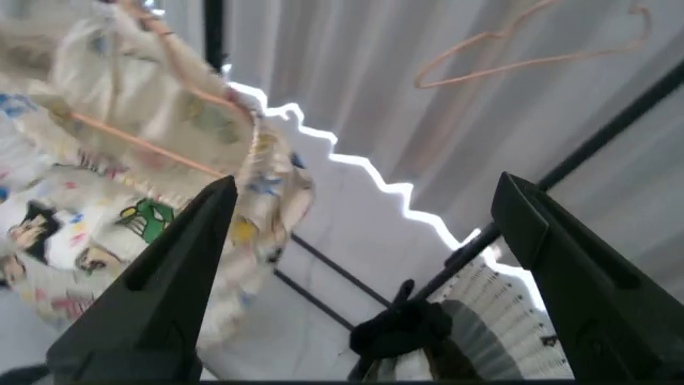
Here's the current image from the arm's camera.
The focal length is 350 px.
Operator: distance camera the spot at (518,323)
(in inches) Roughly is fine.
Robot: 30
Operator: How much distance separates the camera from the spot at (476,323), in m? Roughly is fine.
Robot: 0.87
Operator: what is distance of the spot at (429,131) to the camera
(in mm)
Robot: 1127
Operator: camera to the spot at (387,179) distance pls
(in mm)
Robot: 1389
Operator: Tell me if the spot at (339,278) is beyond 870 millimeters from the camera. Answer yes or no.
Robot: yes
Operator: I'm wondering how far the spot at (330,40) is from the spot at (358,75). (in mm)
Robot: 148
